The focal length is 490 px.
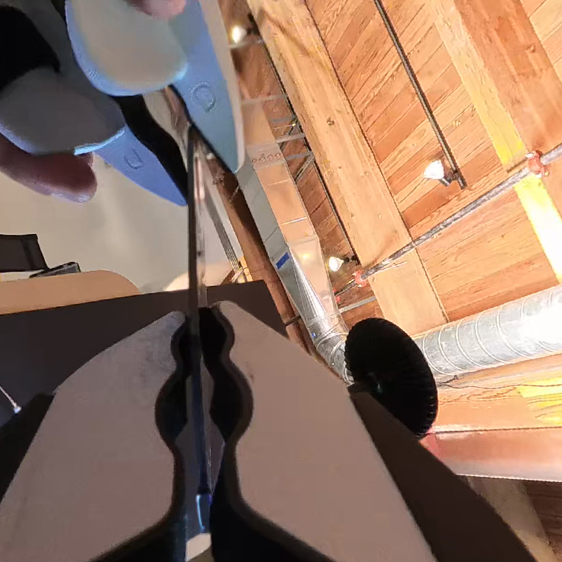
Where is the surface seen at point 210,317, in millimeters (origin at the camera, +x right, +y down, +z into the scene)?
(-19, 10, 119)

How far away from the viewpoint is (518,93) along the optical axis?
2.529 m

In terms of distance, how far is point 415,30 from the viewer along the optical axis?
129.38 inches

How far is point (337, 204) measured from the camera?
3637 millimetres

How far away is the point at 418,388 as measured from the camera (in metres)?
1.483

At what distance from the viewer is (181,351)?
0.353ft

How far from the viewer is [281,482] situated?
74 mm

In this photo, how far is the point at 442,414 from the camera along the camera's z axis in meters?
2.987

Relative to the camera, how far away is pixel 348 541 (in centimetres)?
6.5

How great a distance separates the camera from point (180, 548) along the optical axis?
0.067m
